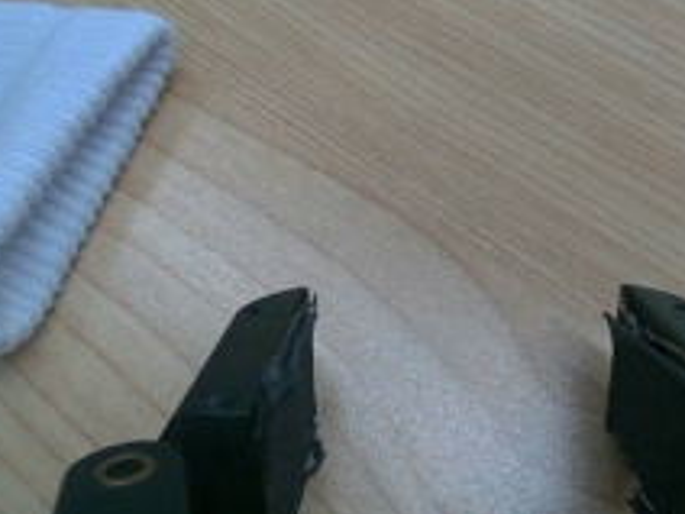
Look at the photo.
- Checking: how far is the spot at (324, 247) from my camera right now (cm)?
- about 12.5 cm
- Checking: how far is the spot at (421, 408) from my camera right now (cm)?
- about 10.9 cm
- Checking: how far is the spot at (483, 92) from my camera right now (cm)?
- about 13.8 cm
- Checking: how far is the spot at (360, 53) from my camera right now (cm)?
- about 14.5 cm
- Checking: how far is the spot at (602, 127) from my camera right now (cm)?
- about 13.2 cm
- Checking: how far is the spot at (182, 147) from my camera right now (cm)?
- about 13.8 cm
